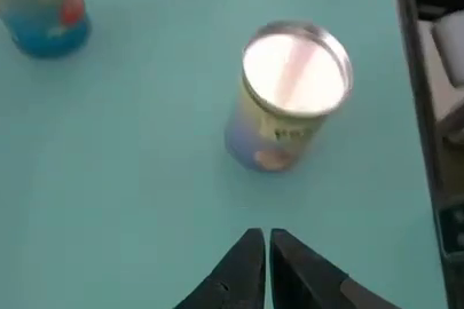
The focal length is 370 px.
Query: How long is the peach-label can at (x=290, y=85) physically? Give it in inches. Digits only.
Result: 4.4
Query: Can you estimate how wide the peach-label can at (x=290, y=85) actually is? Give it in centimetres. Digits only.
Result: 5.8
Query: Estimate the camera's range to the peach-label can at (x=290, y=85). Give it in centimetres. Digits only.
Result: 21.7
